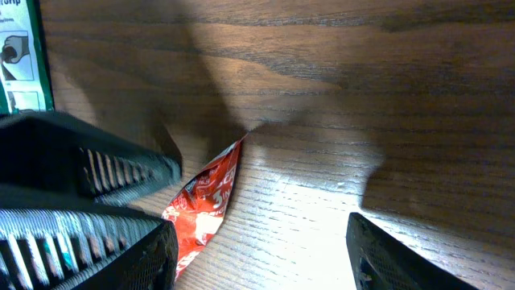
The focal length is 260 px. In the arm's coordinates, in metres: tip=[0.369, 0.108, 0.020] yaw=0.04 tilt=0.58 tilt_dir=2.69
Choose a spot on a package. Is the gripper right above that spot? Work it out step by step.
Package: at (195, 209)
Spot straight below the gripper: (289, 208)
Gap right in the image ≈ -0.039 m
Gap up in the image ≈ -0.001 m
Image right, in the arm's axes = (cos(yaw), sin(yaw)) = (cos(0.04), sin(0.04)) = (0.999, 0.040)
Image up, in the arm's axes = (-sin(yaw), cos(yaw)) = (-0.040, 0.999)
Move = gap right × image right + gap up × image up = -0.039 × (0.999, 0.040) + (-0.001) × (-0.040, 0.999) = (-0.039, -0.003) m
New position = tip + move = (0.369, 0.108) + (-0.039, -0.003) = (0.330, 0.105) m
Length of the move = √((-0.039)² + (-0.003)²) = 0.039 m
Lined up (within 0.02 m)? 0.039 ≥ 0.02, so no
